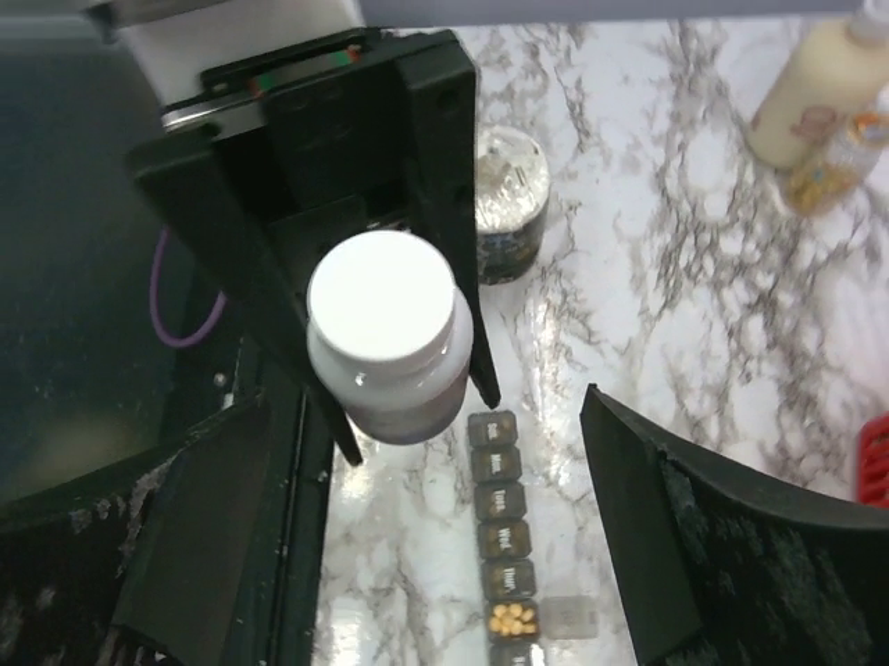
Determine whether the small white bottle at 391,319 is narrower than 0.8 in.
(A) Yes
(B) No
B
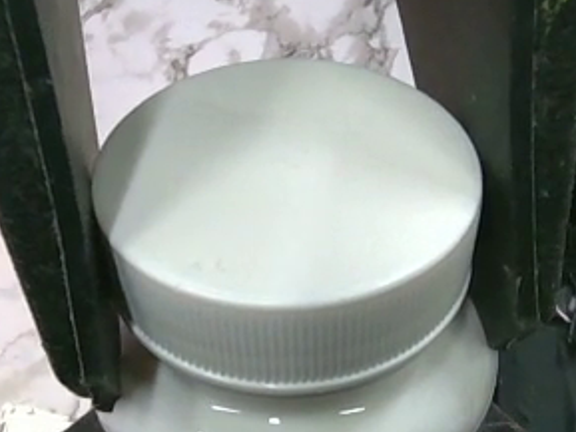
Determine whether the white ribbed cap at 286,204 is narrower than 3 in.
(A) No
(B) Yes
B
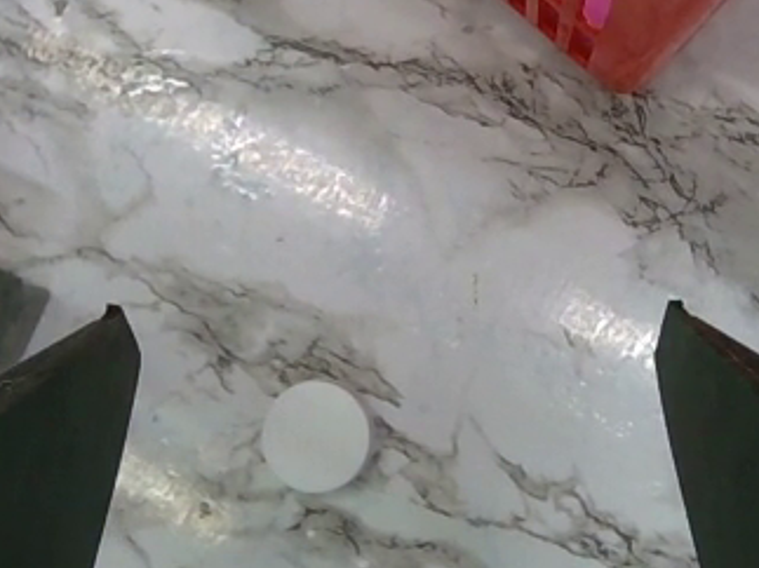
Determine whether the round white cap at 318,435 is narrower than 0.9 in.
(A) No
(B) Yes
A
